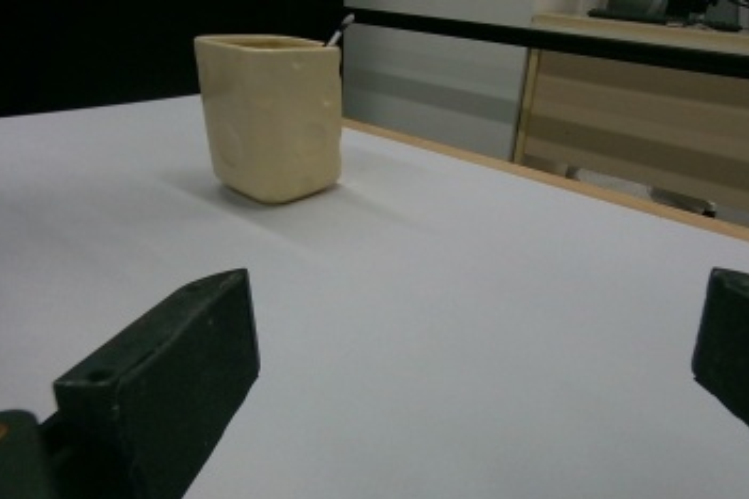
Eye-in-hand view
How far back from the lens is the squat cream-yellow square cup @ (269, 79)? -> 30.0 centimeters
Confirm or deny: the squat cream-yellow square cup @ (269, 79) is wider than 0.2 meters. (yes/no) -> no
